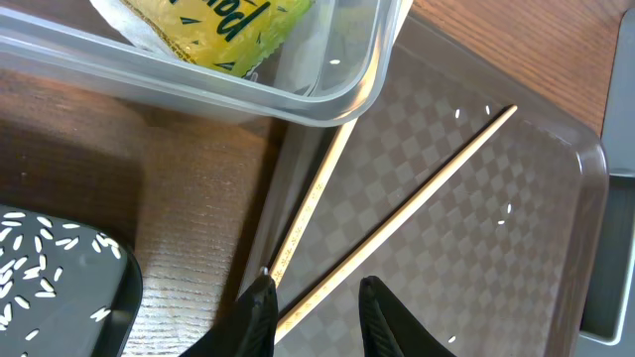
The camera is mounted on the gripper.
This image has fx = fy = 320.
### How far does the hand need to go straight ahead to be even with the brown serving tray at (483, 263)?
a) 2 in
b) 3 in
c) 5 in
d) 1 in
c

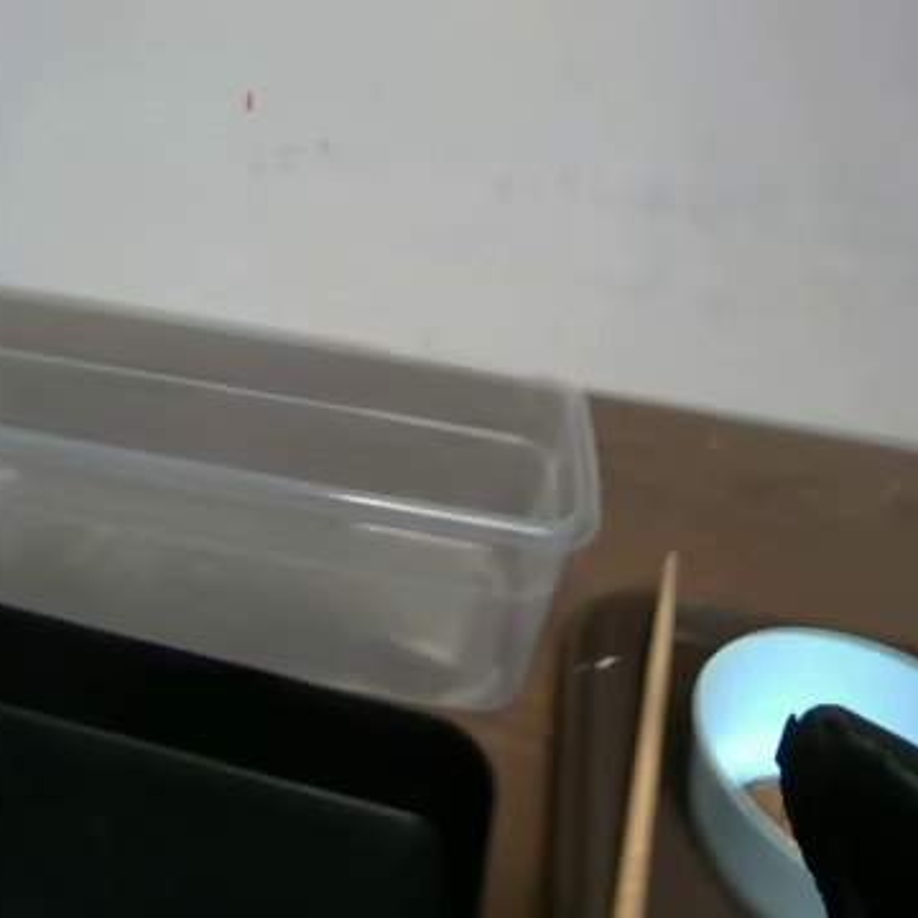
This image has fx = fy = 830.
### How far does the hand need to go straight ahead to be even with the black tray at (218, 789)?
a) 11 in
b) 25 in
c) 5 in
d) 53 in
c

